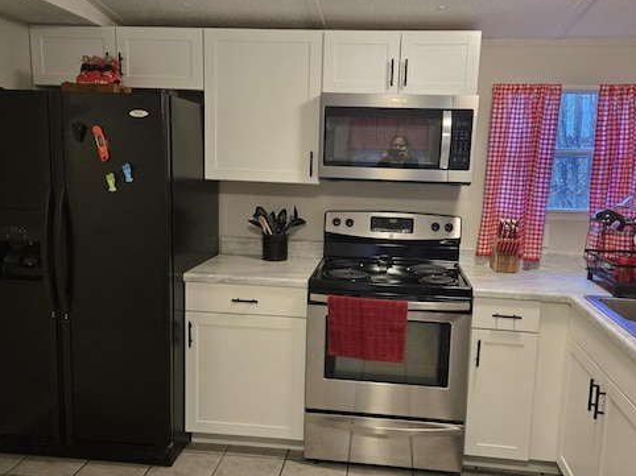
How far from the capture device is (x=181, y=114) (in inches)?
96.5

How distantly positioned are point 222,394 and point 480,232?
162 cm

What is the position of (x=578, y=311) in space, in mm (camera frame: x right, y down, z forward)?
(1119, 317, 2207)

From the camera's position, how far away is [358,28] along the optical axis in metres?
2.69

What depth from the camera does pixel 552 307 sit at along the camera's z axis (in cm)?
234

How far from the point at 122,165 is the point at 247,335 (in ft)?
3.21

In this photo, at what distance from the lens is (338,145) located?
102 inches

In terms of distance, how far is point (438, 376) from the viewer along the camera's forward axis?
95.1 inches

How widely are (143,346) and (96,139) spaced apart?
957mm

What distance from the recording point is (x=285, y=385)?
2567 mm

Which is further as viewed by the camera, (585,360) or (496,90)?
(496,90)

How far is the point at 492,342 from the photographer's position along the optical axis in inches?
94.0

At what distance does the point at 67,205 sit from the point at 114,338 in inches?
25.3

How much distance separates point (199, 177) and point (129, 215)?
0.48 meters

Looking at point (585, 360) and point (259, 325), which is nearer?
point (585, 360)

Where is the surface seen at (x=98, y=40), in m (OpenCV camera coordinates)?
(-1.11, -1.00, 2.67)

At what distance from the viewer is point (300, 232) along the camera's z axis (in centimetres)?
304

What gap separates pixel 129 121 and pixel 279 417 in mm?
1559

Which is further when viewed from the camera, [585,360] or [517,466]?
[517,466]

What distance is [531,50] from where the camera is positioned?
274 centimetres

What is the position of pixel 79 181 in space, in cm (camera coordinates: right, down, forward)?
(-106, -25, 235)
